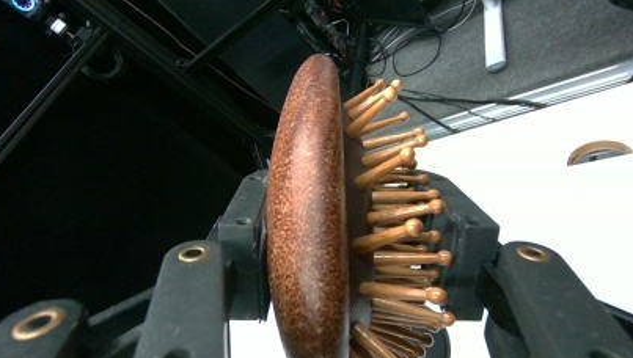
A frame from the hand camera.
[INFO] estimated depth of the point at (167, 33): 51.5 inches
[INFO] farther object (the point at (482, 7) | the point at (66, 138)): the point at (482, 7)
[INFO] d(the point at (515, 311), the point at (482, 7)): 70.8 inches
